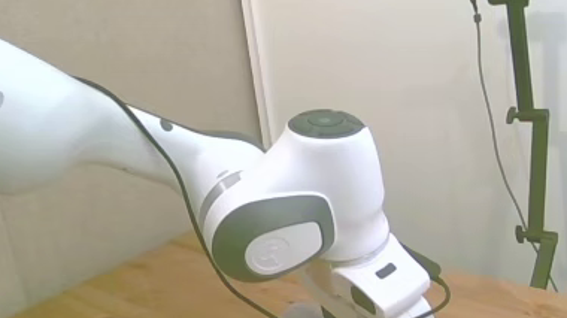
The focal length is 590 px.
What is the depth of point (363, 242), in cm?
55.0
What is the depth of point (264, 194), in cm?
49.8
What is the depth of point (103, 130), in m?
0.503
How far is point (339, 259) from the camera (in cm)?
55.7
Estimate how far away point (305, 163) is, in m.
0.503
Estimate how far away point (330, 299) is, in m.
0.652
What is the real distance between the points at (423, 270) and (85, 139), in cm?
32.5
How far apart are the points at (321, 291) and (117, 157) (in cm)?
27.5
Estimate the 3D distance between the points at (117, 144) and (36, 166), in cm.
12.7
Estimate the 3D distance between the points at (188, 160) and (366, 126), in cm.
17.9
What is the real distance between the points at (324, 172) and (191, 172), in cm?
14.6
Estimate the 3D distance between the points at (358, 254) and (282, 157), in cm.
12.3
